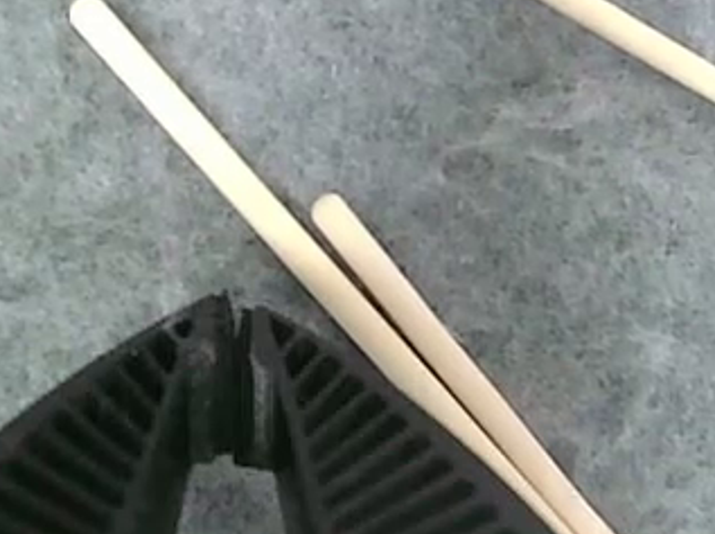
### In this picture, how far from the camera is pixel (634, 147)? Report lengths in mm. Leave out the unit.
181

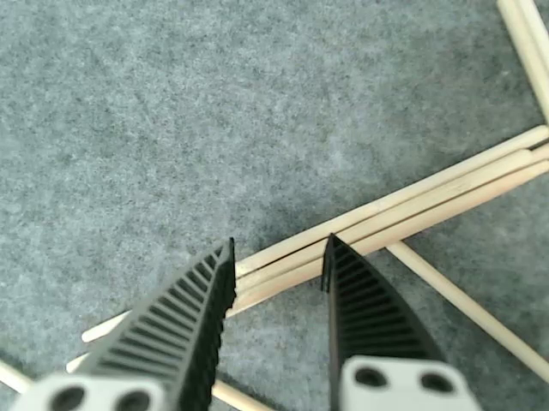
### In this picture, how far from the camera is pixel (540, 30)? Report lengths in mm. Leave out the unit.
142

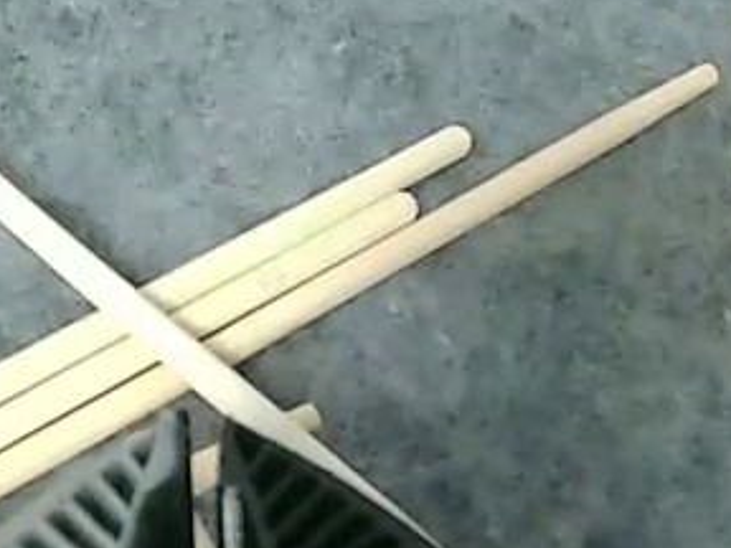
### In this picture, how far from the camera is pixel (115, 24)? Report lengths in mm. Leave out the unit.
192

